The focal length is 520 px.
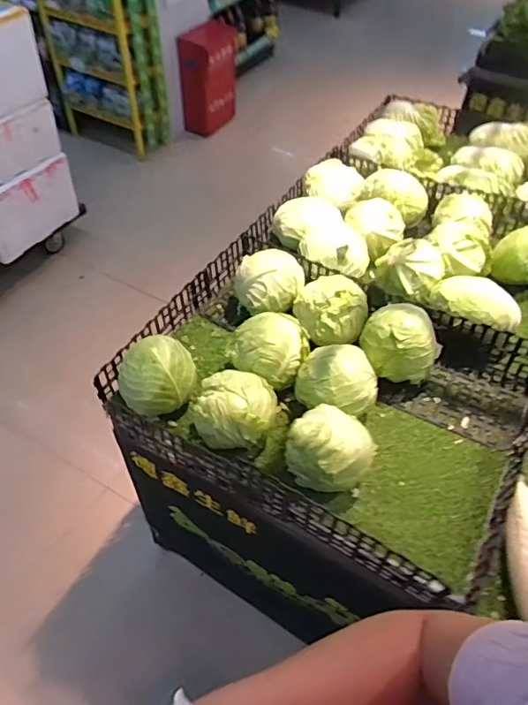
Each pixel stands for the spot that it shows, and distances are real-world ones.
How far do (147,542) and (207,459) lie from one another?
2.779ft

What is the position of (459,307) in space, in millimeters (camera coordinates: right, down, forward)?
(371, -86, 977)

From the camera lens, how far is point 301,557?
0.97 meters

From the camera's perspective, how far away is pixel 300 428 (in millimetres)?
798

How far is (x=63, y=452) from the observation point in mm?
1722

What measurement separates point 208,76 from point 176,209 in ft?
2.38

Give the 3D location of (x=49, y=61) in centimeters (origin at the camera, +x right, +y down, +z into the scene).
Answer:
(-101.6, -137.5, 243.7)

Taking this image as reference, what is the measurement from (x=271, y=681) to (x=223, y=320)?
2.728 ft

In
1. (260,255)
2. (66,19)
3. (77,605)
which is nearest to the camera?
(260,255)

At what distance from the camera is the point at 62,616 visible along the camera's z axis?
139.5 cm

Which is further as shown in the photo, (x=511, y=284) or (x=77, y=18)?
(x=77, y=18)

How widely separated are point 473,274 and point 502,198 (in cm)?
22.9

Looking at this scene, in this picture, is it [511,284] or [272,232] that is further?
[272,232]

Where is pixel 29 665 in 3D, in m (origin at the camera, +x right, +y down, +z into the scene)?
(-0.588, 0.785, 1.293)

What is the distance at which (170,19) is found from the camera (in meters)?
2.23

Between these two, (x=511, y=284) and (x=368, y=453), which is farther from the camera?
(x=511, y=284)

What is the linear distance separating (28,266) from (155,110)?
994 millimetres

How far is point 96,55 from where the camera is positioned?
7.617 ft

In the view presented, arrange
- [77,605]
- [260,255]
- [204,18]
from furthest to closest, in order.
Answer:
[204,18], [77,605], [260,255]

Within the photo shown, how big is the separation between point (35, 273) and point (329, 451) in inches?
74.02

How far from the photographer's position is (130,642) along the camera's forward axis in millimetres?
1426

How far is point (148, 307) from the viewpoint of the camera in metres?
2.01

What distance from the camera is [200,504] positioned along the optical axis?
3.409ft
